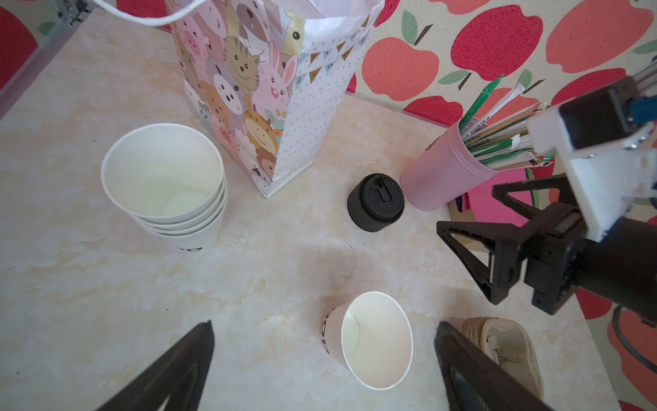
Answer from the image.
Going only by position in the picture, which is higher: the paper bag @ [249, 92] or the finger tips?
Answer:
The paper bag @ [249, 92] is higher in the picture.
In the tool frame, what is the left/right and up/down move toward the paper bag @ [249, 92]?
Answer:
Approximately 7.9 centimeters left and 7.4 centimeters up.
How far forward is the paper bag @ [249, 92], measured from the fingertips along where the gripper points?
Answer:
About 20.5 centimeters.
